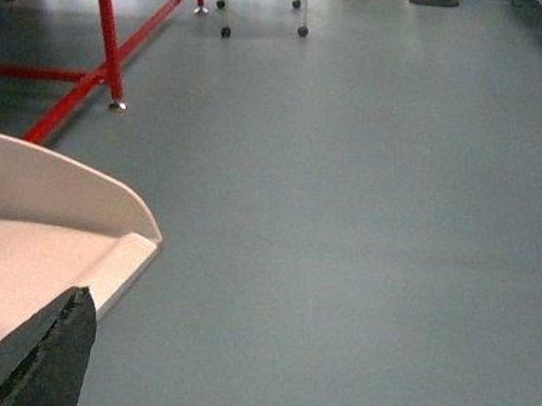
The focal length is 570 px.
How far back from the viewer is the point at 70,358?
92 millimetres

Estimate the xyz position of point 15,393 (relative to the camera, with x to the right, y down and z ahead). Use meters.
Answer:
(-0.033, 0.025, 0.076)

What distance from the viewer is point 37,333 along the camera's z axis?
0.274 ft

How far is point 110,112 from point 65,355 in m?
2.426

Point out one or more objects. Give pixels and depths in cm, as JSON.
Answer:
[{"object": "tray", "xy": [25, 236], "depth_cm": 32.6}]

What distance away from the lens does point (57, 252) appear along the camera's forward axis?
321 millimetres

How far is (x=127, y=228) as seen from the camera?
0.332 metres

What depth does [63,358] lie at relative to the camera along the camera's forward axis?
0.088 metres

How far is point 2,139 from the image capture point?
0.322 m

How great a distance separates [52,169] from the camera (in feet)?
1.081

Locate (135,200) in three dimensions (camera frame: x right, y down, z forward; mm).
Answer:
(-83, -1, 350)

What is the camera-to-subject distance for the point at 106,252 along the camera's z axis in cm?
32.2
